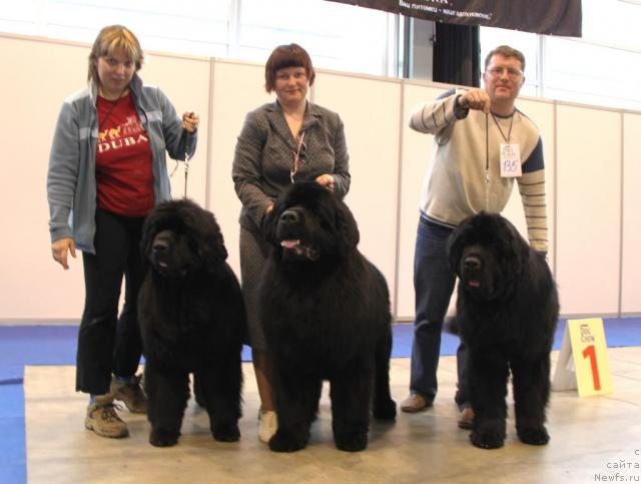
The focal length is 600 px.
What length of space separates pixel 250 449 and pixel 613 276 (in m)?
7.42

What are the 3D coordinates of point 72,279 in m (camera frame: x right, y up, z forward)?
(-2.60, -0.39, 6.28)

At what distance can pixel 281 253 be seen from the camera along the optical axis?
254 cm

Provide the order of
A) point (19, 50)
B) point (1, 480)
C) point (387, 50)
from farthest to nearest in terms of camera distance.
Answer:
point (387, 50) > point (19, 50) > point (1, 480)

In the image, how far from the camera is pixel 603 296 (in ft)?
28.0

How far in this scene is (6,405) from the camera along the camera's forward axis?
3.49 metres

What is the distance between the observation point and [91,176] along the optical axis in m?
2.86

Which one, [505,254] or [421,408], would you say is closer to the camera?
[505,254]

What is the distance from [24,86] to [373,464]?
5.42m

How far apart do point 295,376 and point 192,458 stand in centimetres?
56

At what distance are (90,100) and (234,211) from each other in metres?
3.87

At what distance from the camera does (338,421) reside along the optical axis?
2.69 metres

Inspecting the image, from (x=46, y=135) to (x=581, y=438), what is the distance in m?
5.59

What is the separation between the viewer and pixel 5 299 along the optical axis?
609cm

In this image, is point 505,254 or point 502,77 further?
point 502,77

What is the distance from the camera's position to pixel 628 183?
8734mm

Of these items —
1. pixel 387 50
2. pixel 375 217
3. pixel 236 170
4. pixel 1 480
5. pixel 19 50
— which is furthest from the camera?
pixel 387 50

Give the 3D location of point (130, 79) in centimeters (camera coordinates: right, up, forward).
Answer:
(-93, 80, 294)

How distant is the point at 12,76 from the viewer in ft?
19.8

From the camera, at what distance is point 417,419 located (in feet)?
10.9

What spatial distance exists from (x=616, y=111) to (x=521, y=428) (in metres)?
7.20

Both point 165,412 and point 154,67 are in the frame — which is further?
point 154,67

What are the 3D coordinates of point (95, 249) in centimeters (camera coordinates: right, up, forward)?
(-109, -3, 290)
